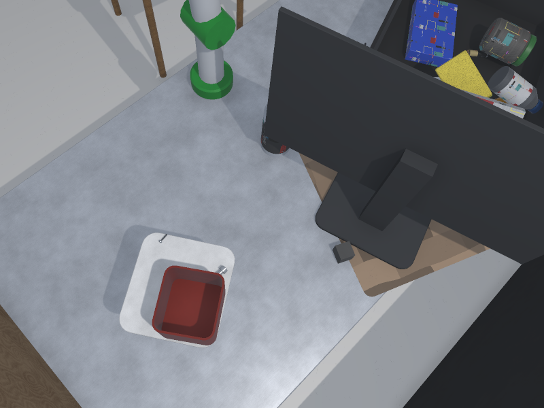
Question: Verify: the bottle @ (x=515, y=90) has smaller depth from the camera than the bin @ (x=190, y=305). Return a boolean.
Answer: False

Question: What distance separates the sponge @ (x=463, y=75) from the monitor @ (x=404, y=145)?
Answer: 0.336 m

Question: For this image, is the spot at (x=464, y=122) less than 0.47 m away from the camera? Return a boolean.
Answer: False

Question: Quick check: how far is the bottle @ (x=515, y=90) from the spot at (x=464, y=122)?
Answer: 0.454 m

